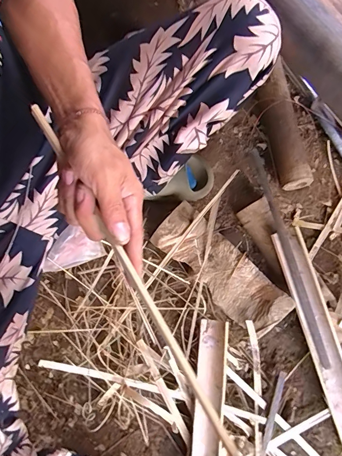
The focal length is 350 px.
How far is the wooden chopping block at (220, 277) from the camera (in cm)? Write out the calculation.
Endpoints: (164, 220), (276, 325)
True span ~ 30.6 cm
Span in the image = sqrt((276 - 164)**2 + (325 - 220)**2) = 154 px
Depth = focal length * true span / span in the image = 350 * 30.6 / 154 = 69.5 cm
